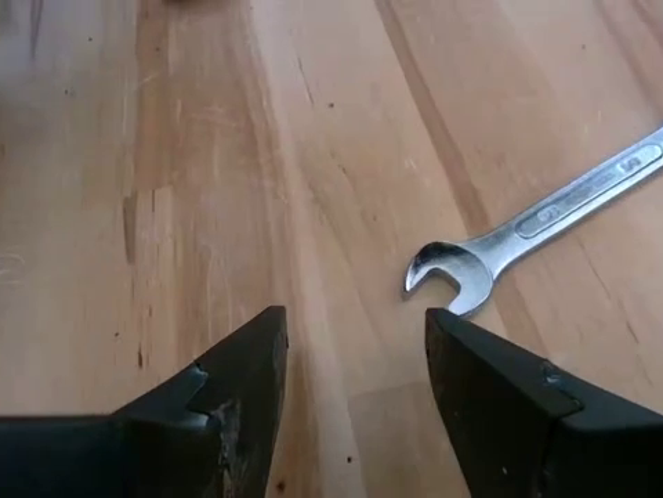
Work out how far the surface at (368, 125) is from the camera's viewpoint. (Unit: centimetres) 14.9 cm
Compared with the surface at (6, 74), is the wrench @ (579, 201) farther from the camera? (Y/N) N
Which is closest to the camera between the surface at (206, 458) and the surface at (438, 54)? the surface at (206, 458)
